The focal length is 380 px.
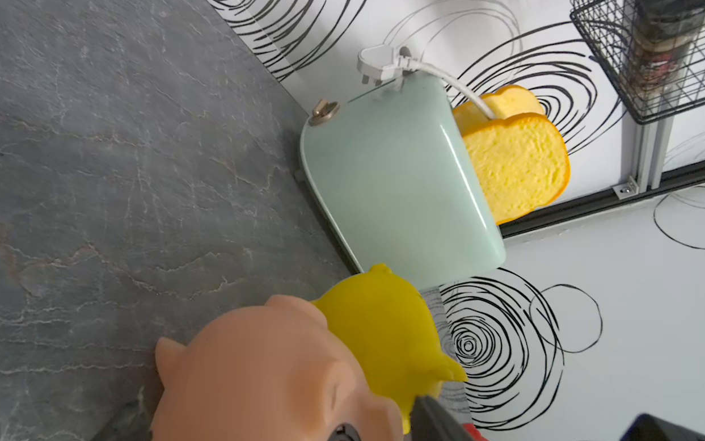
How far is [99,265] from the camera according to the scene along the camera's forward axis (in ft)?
0.58

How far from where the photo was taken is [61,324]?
0.502 feet

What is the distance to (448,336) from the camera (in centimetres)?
87.4

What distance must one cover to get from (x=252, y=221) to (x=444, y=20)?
35.7cm

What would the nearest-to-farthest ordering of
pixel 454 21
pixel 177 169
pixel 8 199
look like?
pixel 8 199 < pixel 177 169 < pixel 454 21

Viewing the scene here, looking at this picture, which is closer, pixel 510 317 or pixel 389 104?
pixel 389 104

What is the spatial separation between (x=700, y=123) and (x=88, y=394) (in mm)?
920

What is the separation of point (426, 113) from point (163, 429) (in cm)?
31.0

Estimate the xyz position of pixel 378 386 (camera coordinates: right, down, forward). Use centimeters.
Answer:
(1.5, 11.3, 29.7)

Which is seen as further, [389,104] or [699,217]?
[699,217]

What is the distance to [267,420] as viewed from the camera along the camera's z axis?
13.9 cm

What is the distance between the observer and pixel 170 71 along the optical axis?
0.27 m

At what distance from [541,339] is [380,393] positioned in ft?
2.18

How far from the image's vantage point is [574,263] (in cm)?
88.4

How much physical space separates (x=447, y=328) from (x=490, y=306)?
11.2 cm

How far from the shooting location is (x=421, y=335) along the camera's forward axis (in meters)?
0.31

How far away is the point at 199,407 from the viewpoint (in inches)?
5.66

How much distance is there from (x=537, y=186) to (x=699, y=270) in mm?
570

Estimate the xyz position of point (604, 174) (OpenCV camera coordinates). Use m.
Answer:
(0.470, -0.088, 0.839)

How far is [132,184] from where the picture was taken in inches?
8.24

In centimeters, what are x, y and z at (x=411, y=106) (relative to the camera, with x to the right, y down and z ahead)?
(5.1, -10.0, 36.6)

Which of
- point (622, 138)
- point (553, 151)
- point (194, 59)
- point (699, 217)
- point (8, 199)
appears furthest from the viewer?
point (699, 217)

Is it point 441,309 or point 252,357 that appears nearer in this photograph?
point 252,357
